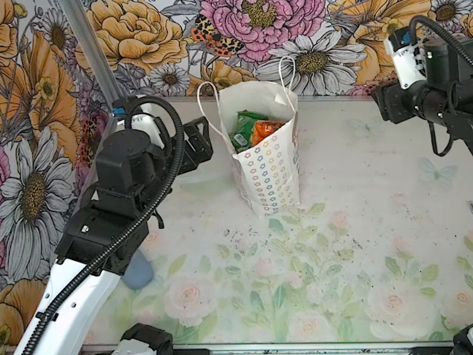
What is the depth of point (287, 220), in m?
0.966
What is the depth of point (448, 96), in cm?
52.6
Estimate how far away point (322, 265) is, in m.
0.895
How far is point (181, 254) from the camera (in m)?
0.912
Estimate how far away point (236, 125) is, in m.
0.978
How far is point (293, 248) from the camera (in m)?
0.921
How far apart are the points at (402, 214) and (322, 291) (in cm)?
28.9
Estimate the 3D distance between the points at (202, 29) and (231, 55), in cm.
11.7
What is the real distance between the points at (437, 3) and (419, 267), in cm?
68.1
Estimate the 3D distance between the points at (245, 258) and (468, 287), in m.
0.513
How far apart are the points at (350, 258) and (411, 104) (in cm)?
45.7
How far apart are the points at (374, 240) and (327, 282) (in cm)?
15.9
